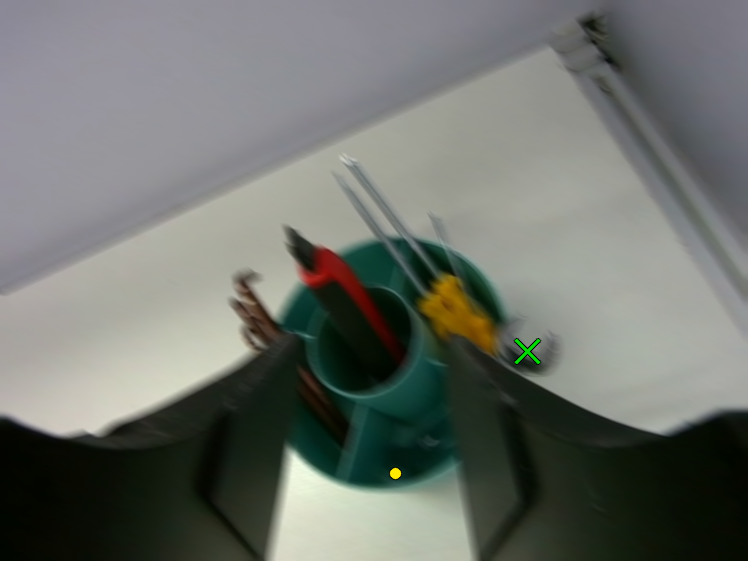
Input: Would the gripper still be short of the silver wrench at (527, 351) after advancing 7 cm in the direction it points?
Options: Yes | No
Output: No
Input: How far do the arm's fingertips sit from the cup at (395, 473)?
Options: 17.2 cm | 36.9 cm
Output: 17.2 cm
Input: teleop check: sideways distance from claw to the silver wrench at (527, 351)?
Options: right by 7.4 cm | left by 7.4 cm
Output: right by 7.4 cm
